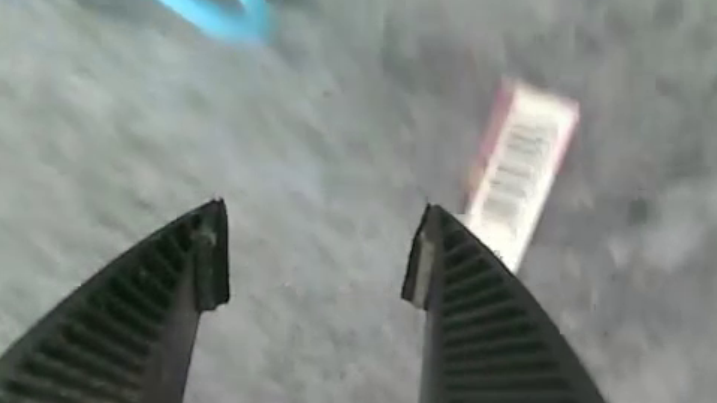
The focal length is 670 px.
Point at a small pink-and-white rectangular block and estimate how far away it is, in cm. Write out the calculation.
Position in the image: (520, 168)
Edges: (476, 159), (550, 188)
Apparent size = √((550 − 476)² + (188 − 159)²) = 79 px
Real size ≈ 2.0 cm
Distance = focal length × real size / apparent size = 670 × 2.0 / 79 = 17.0 cm
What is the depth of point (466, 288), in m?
0.107
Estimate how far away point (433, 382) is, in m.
0.088
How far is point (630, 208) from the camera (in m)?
0.184
